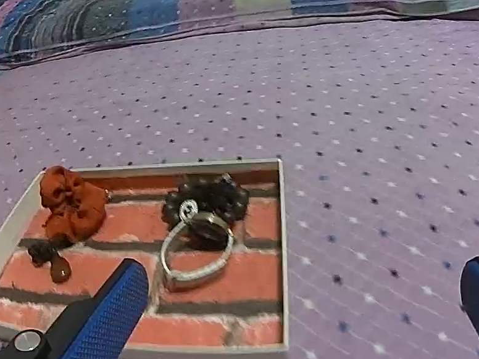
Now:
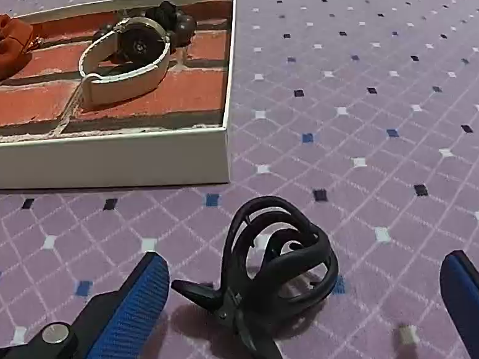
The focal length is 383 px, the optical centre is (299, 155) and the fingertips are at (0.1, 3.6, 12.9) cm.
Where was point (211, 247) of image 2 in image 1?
out of view
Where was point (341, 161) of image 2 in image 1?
[368, 348]
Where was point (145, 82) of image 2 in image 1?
[217, 272]
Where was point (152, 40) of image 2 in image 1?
[217, 232]
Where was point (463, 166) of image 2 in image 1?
[455, 349]
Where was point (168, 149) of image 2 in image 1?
[248, 356]
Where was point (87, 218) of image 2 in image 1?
out of view
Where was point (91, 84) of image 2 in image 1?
[175, 280]
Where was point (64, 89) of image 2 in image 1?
[146, 262]
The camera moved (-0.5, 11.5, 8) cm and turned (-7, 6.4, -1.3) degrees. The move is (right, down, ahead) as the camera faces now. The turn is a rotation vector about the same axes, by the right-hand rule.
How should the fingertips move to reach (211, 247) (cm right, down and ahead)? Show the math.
In image 1: out of view, so can't triangulate
Depth by eye ≈ 15.9 cm
Right of the camera ≈ -3.8 cm
Down from the camera ≈ 4.0 cm
Offset = (right, down, depth) − fingertips = (-3.8, 4.0, 15.9) − (0.1, 3.6, 12.9) = (-3.9, 0.4, 3.0) cm
Between the fingers? no
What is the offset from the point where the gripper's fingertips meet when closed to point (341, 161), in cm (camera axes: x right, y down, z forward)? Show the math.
In image 1: (368, 348)
Lens distortion: too large to triangulate
Depth by eye ≈ 20.9 cm
Right of the camera = (x − centre x) × depth / focal length = (341 − 299) × 20.9 / 383 = 2.3 cm
Down from the camera = (y − centre y) × depth / focal length = (161 − 155) × 20.9 / 383 = 0.3 cm
Offset = (right, down, depth) − fingertips = (2.3, 0.3, 20.9) − (0.1, 3.6, 12.9) = (2.2, -3.3, 8.0) cm
Between the fingers? no
